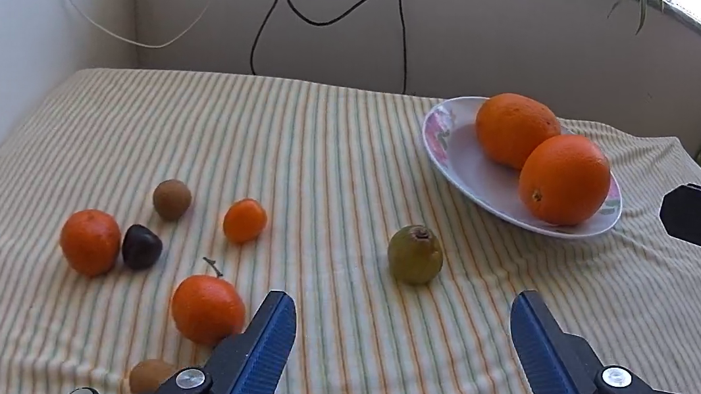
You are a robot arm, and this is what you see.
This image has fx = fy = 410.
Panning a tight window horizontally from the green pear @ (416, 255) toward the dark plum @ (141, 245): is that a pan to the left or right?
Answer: left
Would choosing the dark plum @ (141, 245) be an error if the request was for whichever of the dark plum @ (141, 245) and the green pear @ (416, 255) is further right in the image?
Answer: yes
